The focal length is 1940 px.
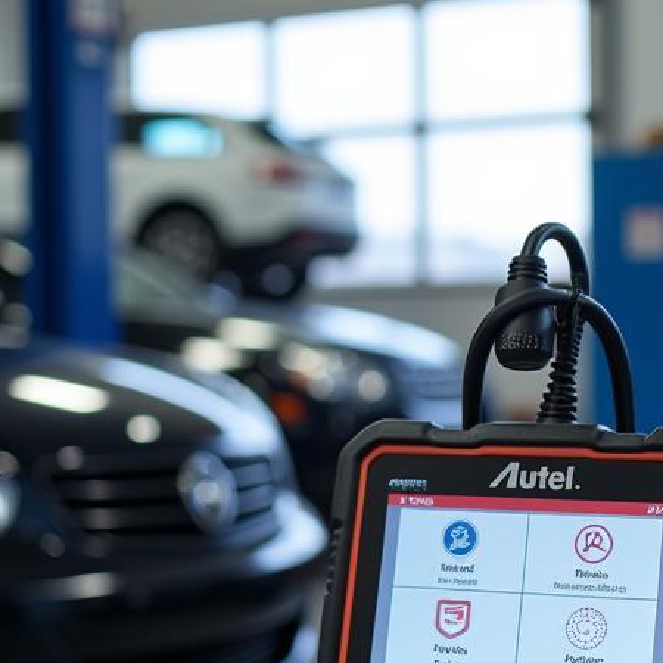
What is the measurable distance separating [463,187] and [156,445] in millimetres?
9040

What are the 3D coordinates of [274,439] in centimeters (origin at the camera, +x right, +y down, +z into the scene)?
(-11, 21, 371)

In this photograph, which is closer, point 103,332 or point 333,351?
point 103,332

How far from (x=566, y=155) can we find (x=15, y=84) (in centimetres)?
423

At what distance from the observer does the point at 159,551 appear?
311cm

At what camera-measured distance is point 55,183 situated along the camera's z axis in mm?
5430

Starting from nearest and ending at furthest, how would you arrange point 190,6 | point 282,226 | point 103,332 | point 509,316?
1. point 509,316
2. point 103,332
3. point 282,226
4. point 190,6

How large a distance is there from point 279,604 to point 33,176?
2421mm

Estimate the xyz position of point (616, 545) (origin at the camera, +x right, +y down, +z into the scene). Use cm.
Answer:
(16, 12, 110)

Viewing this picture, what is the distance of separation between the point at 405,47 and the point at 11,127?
2676 mm

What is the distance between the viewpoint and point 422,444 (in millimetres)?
1158

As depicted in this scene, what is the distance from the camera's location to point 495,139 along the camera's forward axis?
12021 millimetres

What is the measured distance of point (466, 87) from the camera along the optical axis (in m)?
12.1

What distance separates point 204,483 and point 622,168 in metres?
5.55

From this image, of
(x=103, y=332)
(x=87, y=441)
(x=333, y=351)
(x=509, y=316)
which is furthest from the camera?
(x=333, y=351)

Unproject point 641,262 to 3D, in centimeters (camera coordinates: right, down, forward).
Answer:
(133, -29, 841)

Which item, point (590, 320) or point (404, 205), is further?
point (404, 205)

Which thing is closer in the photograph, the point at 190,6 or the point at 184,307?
the point at 184,307

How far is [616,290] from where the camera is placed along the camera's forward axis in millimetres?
8483

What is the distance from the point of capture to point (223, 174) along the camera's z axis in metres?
10.8

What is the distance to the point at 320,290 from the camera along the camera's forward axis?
12.6 meters

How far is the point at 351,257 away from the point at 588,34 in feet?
6.83

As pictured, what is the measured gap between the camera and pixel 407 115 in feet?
40.5
